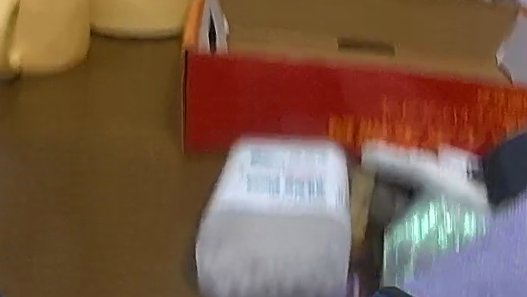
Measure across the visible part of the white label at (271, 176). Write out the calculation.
Actual size ≈ 5.9 cm
Edges: (222, 173), (347, 181)
Size in the image = sqrt((347 - 222)^2 + (181 - 173)^2) = 125 px
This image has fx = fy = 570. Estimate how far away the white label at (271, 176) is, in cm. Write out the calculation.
Depth = focal length * actual size / size in the image = 570 * 5.9 / 125 = 26.9 cm
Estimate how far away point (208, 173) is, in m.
0.343
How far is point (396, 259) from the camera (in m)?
0.228
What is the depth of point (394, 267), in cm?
22.8
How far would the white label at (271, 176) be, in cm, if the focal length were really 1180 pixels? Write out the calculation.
Depth = focal length * actual size / size in the image = 1180 * 5.9 / 125 = 55.7 cm
